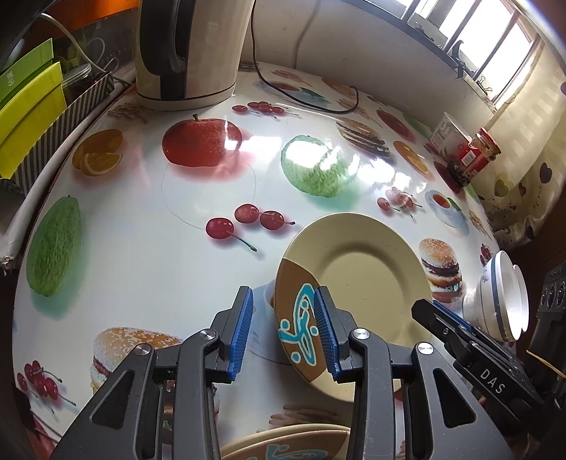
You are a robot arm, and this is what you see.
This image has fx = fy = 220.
depth from camera for the point at (371,81)
Answer: ~404mm
What distance is the point at (466,270) from the camera at?
Answer: ~228mm
Depth reading at the point at (319,69)?
Answer: ~391mm
